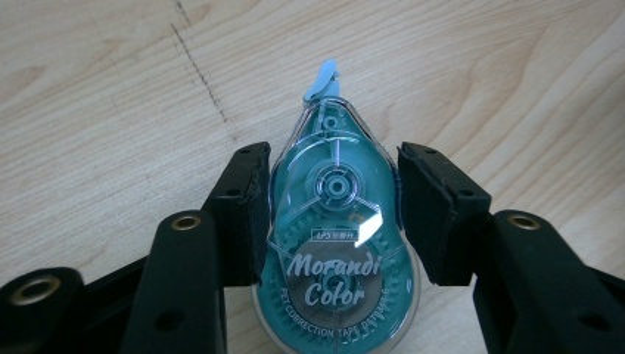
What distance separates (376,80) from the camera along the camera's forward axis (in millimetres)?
159

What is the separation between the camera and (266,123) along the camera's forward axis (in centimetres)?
14.7

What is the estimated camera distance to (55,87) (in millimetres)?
146

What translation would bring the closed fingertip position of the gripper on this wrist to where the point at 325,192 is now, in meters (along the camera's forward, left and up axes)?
(-0.022, 0.006, -0.002)

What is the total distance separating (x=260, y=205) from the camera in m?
0.086

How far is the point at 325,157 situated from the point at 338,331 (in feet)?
0.152

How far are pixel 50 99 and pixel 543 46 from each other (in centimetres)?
25.1

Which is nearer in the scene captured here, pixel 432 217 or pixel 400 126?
pixel 432 217

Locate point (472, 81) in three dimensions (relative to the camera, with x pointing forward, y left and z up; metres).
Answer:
(0.163, -0.082, 0.049)

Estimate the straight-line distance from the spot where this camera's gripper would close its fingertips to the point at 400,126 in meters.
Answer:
0.057

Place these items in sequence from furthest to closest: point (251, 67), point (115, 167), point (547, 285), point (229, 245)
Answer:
point (251, 67), point (115, 167), point (229, 245), point (547, 285)

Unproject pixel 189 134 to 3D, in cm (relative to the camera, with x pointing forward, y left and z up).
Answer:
(14.3, 5.5, 1.9)

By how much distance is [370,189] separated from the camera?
3.60 inches

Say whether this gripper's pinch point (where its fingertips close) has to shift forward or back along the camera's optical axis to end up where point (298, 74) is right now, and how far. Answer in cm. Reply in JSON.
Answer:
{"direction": "forward", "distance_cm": 4.6}

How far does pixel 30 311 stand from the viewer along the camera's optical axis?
0.170ft

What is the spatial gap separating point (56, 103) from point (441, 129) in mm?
177

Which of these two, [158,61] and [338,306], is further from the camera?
[158,61]

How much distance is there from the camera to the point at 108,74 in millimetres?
150

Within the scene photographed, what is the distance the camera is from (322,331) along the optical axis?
81 mm

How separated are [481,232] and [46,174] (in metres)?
0.162

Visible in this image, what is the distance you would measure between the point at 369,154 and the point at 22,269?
13.4 cm

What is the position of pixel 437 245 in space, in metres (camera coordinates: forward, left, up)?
(0.079, -0.031, -0.017)

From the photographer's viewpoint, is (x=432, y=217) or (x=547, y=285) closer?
(x=547, y=285)

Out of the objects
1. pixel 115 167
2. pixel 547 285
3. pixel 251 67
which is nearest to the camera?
pixel 547 285

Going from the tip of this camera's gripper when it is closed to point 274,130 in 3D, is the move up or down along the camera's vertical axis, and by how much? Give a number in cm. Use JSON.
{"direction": "up", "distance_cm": 2.3}

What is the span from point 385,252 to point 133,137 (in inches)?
4.67

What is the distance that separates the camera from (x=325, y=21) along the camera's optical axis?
17.1cm
